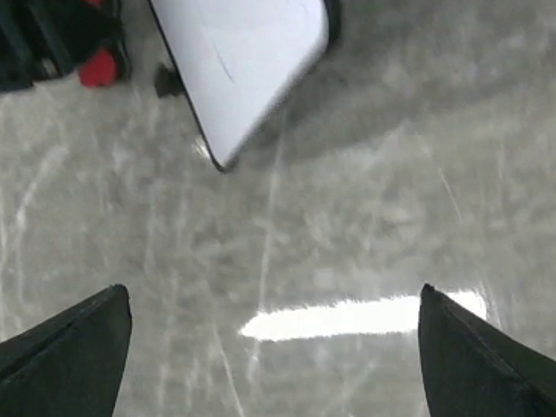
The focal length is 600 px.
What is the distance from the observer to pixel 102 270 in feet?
1.653

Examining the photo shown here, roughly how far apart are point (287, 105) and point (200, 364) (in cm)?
21.4

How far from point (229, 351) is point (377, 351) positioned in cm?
12.0

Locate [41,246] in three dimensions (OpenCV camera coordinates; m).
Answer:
(-0.212, 0.034, 0.536)

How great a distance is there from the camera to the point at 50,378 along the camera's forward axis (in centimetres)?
10.3

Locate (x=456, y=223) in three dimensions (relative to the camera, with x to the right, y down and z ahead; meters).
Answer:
(0.107, 0.009, 0.353)

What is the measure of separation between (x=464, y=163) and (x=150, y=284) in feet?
0.867

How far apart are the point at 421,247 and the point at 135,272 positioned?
0.783 ft

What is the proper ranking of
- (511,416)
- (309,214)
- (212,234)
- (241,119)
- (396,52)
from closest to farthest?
(511,416) → (241,119) → (396,52) → (309,214) → (212,234)

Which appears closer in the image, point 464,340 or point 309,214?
point 464,340

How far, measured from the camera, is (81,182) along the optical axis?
501mm

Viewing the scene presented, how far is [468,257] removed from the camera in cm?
35.2

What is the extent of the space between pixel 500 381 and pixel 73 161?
1.533 ft

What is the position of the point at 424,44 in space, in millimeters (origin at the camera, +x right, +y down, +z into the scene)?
(86, -95, 348)

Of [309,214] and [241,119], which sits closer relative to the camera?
[241,119]

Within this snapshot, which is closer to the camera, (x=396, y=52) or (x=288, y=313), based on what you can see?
(x=396, y=52)

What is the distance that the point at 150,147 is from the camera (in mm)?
459

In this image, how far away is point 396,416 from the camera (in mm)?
390

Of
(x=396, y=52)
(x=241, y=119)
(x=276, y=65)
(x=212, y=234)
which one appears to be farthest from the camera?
(x=212, y=234)

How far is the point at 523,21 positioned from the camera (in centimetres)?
32.1

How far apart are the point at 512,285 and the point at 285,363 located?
0.557 feet

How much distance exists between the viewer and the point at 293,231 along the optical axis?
408mm

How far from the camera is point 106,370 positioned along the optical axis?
0.435 feet
